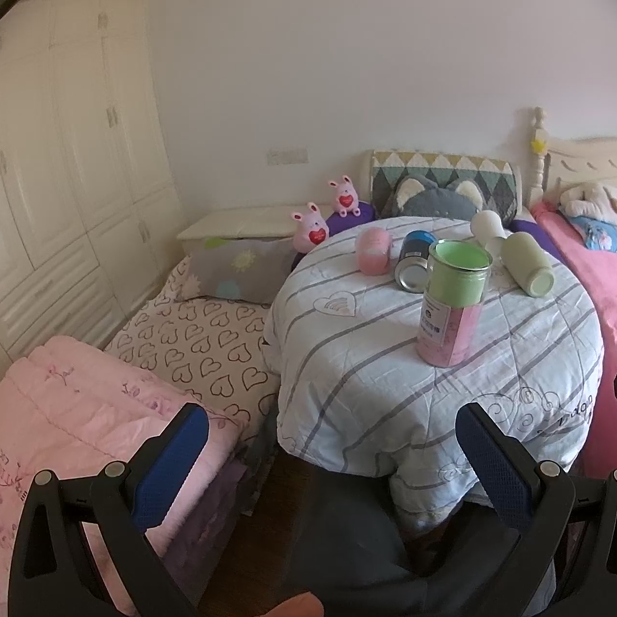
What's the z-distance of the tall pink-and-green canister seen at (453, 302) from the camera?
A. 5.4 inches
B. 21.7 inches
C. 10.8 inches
C
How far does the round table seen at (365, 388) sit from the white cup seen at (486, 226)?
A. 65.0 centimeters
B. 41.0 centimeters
B
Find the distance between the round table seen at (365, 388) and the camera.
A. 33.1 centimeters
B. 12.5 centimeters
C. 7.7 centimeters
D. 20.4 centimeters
A
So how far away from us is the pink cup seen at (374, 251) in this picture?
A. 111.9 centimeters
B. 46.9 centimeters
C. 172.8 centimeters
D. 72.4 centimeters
B
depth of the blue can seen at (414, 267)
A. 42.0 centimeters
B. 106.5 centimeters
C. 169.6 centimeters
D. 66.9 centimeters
A
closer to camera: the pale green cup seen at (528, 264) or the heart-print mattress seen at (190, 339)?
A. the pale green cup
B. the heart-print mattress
A
